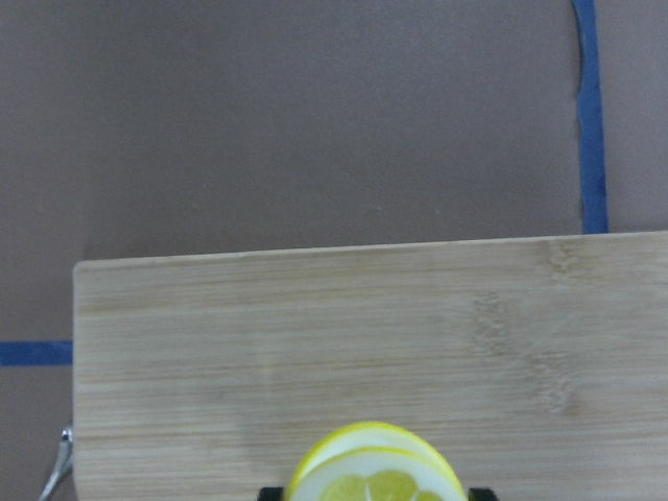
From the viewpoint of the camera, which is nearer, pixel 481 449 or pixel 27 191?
pixel 481 449

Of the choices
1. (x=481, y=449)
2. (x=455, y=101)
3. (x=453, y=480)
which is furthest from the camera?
(x=455, y=101)

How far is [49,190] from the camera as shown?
20.9cm

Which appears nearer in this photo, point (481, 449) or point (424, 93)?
point (481, 449)

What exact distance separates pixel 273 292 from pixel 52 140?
0.396ft

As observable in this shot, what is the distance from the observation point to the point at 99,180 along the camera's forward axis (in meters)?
0.21

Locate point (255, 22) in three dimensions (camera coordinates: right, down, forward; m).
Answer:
(-0.035, -0.099, 0.211)

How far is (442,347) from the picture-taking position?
18.5 centimetres

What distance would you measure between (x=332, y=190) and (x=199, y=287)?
2.66 inches

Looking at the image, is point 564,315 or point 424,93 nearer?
point 564,315

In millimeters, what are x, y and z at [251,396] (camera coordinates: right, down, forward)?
(-32, 57, 186)

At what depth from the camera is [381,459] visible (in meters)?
0.13

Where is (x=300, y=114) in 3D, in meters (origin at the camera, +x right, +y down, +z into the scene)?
(-0.015, -0.058, 0.208)

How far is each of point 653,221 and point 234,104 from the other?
0.18 meters

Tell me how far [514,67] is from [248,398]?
0.17 metres

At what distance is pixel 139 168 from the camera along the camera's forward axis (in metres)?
0.21

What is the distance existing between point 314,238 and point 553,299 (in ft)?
0.32

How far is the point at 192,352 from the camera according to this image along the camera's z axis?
0.19 meters

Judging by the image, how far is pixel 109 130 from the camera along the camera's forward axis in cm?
21.0

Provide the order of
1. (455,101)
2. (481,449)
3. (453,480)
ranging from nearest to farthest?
(453,480) < (481,449) < (455,101)

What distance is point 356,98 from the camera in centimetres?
20.8

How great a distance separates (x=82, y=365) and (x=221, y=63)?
0.452 ft

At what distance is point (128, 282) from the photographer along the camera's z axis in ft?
0.62
